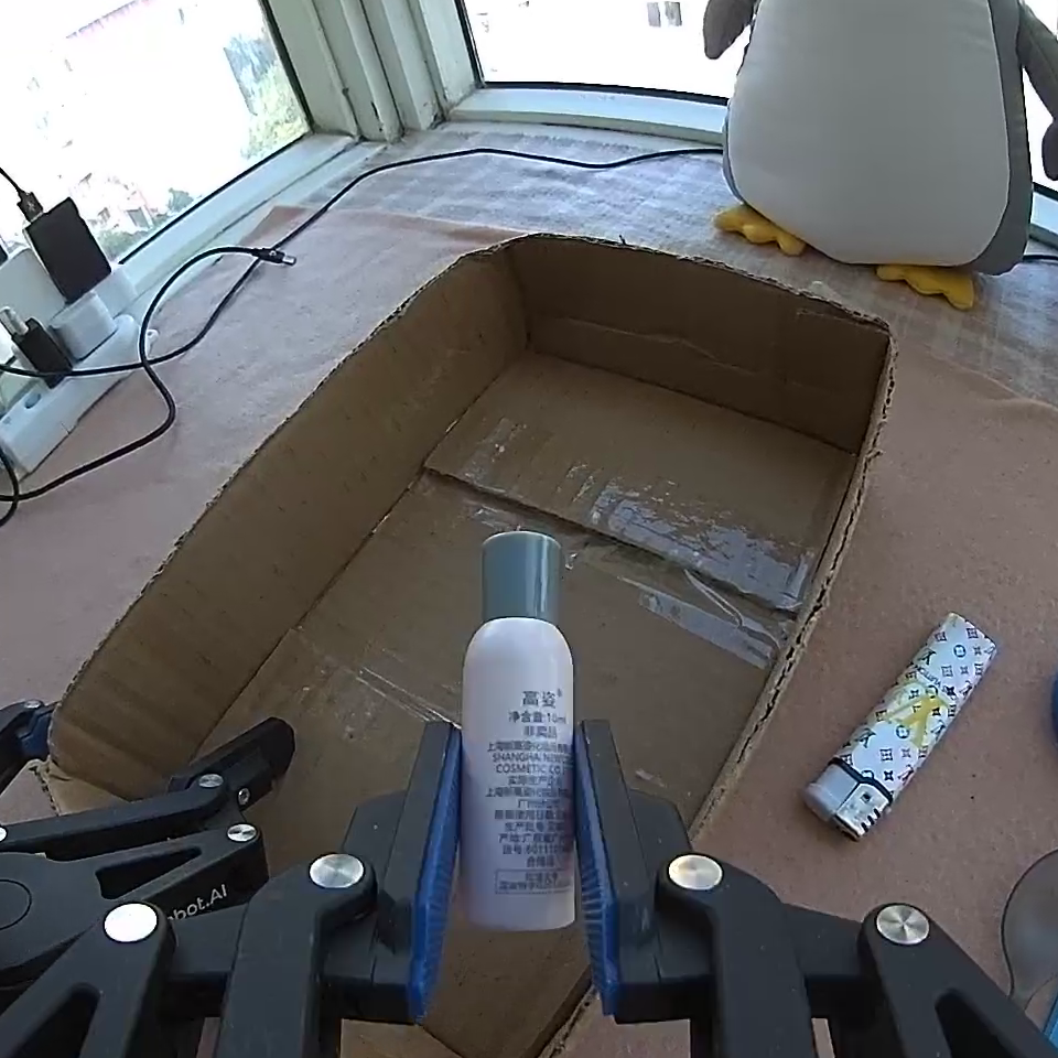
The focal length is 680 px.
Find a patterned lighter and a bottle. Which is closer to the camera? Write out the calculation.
Patterned lighter: pixel (909, 727), depth ≈ 17.2 cm
Bottle: pixel (518, 738), depth ≈ 10.8 cm
Comparison: 10.8 < 17.2
Closer: bottle
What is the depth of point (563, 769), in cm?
10.9
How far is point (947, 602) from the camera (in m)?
0.200
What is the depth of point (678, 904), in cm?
7.3
